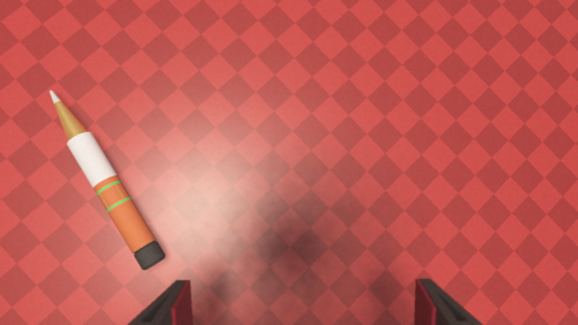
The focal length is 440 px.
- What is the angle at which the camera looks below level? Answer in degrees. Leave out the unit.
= 80
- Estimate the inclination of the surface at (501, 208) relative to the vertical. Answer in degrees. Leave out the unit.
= 90
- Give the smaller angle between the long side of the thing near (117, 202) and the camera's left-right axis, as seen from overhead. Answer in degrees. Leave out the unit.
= 57
